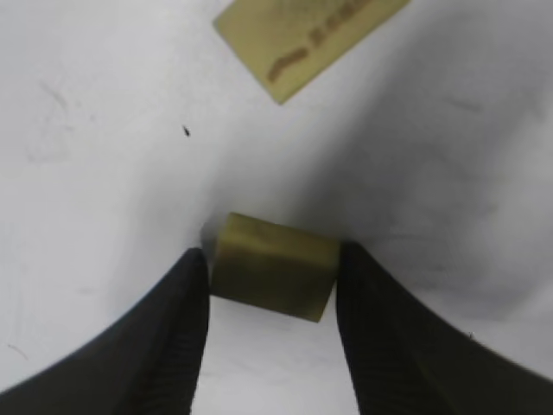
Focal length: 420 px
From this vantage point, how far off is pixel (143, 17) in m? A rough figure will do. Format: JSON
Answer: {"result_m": 0.10}
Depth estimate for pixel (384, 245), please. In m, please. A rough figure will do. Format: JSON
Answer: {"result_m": 0.12}
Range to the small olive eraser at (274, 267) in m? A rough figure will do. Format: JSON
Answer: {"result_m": 0.11}
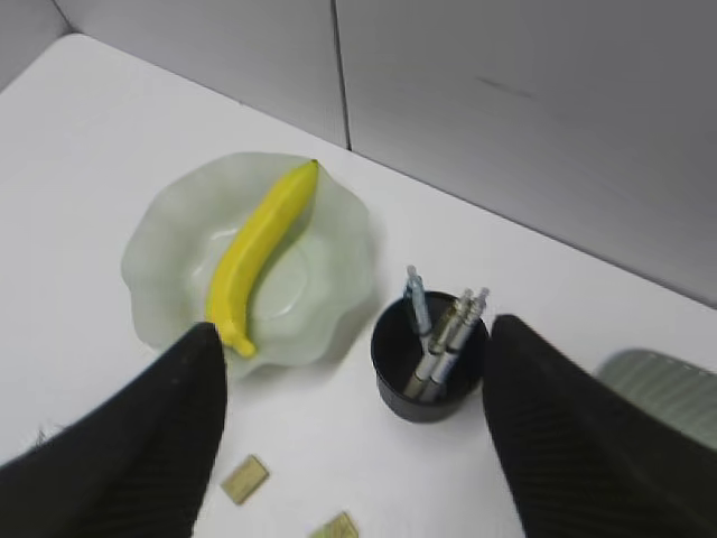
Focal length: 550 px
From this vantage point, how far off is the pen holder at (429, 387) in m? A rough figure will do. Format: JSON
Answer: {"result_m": 0.42}
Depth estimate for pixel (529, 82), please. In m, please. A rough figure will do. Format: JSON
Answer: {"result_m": 0.38}
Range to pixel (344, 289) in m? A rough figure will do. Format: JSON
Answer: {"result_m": 0.49}
